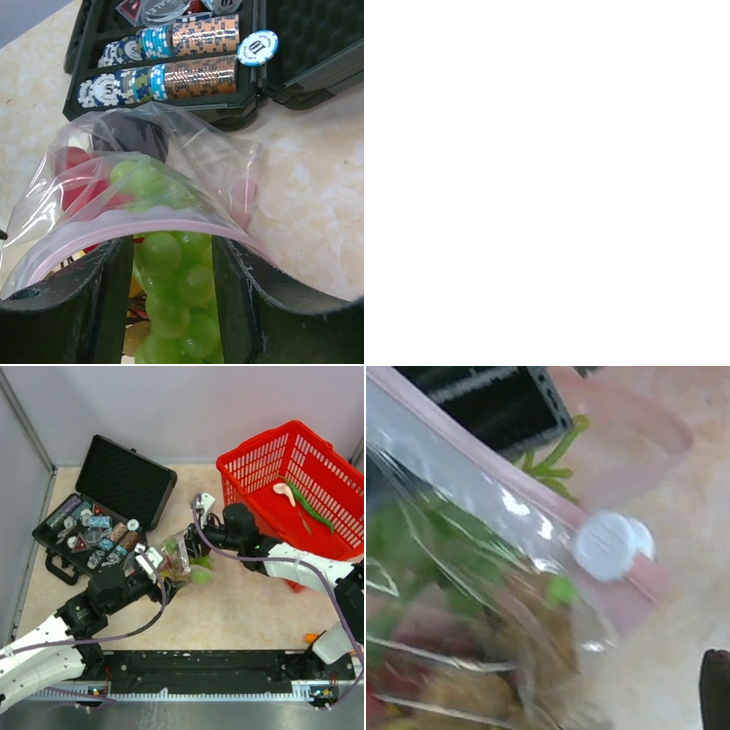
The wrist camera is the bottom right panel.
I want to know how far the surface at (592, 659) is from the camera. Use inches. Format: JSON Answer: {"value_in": 13.9}
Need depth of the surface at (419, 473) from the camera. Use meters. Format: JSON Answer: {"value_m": 0.143}
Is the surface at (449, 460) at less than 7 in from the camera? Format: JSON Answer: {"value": true}
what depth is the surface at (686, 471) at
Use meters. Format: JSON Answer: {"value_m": 0.410}
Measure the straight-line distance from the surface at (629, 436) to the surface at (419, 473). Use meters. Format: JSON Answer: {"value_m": 0.294}
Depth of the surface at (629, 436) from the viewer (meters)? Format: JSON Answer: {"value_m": 0.422}
